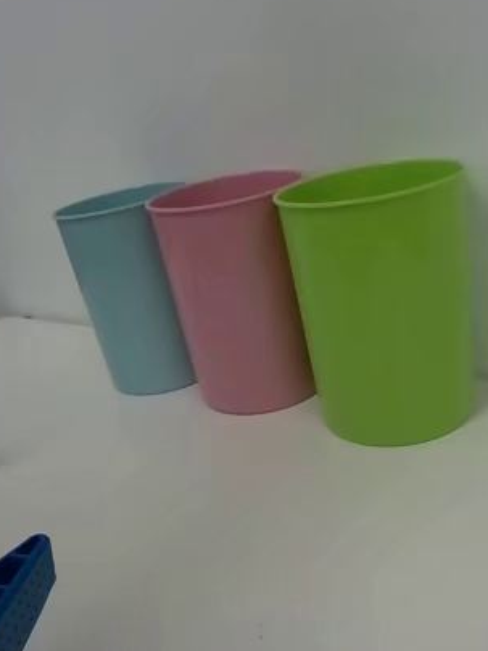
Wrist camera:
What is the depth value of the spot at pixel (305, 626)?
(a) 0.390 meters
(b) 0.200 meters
(a) 0.390 meters
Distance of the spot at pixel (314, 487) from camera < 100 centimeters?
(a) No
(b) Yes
(b) Yes
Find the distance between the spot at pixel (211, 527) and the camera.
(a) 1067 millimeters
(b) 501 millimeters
(b) 501 millimeters
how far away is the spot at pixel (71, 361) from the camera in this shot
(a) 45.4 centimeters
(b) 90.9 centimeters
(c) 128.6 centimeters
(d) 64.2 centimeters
(b) 90.9 centimeters
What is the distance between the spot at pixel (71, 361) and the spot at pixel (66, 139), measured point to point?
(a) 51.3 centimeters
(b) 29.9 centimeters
(b) 29.9 centimeters
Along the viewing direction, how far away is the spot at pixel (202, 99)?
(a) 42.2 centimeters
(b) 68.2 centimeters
(b) 68.2 centimeters
